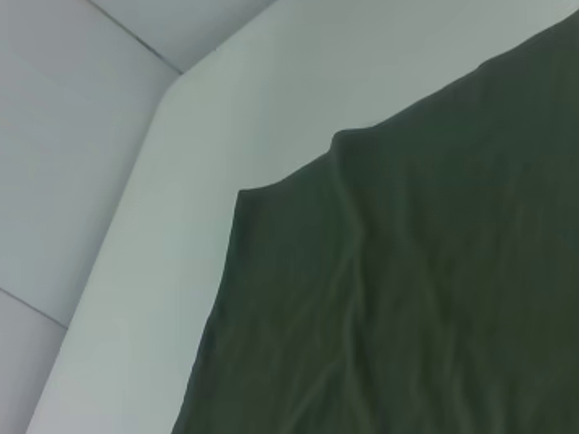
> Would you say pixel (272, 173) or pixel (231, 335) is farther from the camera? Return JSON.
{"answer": "pixel (272, 173)"}
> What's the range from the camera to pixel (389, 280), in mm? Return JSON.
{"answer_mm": 614}
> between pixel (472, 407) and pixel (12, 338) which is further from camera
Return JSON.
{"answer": "pixel (12, 338)"}
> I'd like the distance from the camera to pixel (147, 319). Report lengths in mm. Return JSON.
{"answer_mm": 872}
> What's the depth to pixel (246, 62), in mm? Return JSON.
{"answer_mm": 1054}
